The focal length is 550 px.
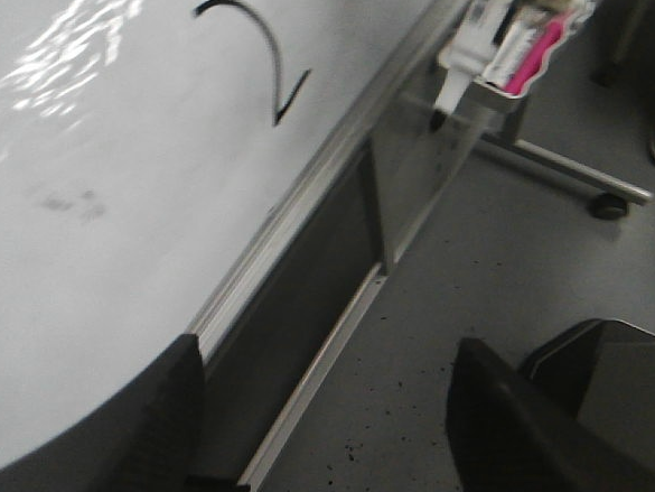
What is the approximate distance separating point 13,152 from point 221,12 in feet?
0.36

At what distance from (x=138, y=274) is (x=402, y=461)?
34.12 inches

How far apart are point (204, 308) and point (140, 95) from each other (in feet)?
0.34

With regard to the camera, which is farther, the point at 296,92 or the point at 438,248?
the point at 438,248

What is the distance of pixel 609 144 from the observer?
124.6 centimetres

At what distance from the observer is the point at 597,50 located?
134.6 cm

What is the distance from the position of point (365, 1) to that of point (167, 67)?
123 millimetres

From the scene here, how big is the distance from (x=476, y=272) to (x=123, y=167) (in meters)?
0.99

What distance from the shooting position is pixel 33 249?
8.84 inches

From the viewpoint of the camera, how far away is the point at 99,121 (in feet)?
0.76

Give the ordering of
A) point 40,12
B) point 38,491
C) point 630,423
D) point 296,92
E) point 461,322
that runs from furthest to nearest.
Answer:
1. point 461,322
2. point 630,423
3. point 296,92
4. point 40,12
5. point 38,491

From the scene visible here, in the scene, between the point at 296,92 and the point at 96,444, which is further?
the point at 296,92

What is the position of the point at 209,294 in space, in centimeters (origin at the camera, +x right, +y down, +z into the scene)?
(-5.8, 2.4, 27.3)

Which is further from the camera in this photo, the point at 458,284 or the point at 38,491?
the point at 458,284

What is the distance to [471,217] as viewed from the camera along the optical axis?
1.20 meters

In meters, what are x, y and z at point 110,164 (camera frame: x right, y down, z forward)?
(-0.093, -0.035, 0.237)

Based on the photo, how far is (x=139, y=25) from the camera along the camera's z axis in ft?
0.77

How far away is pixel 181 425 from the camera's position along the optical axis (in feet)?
0.32

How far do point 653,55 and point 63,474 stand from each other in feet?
5.15

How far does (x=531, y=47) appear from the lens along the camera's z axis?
49.3cm

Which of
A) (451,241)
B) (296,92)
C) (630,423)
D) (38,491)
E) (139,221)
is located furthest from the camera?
(451,241)

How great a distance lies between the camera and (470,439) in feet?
0.33

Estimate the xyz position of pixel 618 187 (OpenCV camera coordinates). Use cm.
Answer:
(58.6, -11.8, 111.7)
